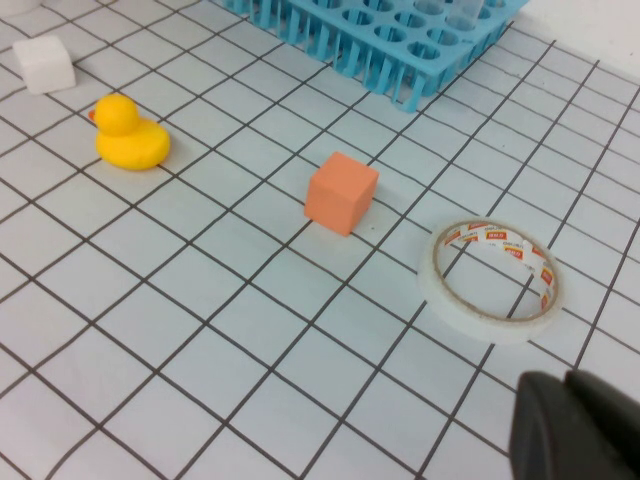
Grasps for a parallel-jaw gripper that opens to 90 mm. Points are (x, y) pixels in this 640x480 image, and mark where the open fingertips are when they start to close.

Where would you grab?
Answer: [[414, 236], [454, 260]]

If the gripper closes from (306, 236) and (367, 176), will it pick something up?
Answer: Yes

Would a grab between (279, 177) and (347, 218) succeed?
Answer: No

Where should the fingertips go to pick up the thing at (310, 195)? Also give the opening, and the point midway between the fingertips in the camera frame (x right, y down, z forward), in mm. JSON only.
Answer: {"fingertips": [[304, 185], [373, 225]], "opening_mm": 59, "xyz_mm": [18, -30, 428]}

